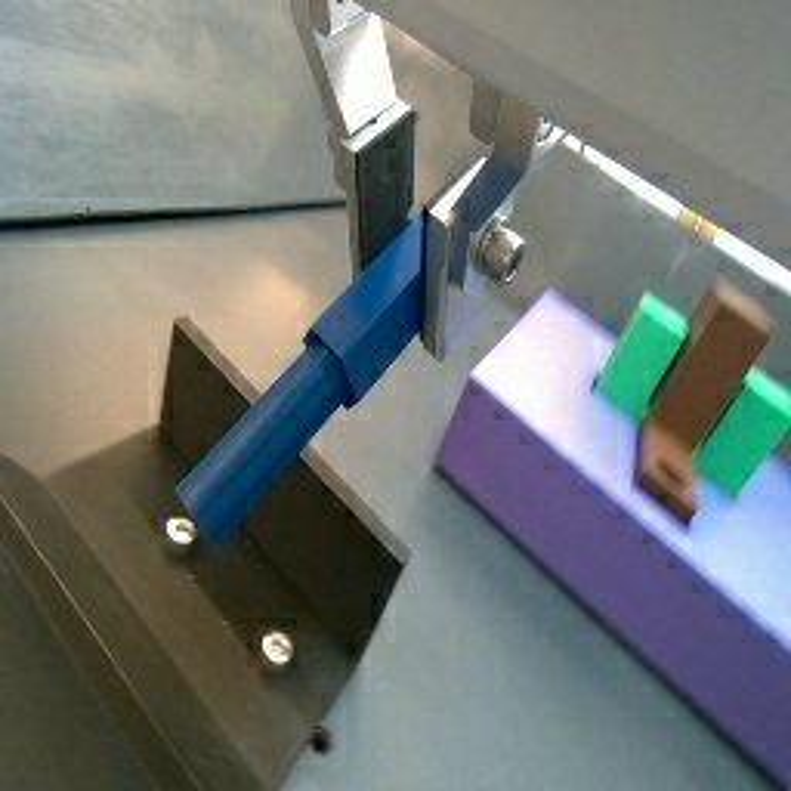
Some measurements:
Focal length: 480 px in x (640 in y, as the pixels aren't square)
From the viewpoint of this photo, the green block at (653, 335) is 31 cm away.
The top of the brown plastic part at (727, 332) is 13 cm above the table.
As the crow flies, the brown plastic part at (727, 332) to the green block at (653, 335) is 4 cm.
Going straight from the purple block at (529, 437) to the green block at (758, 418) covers 16 cm.
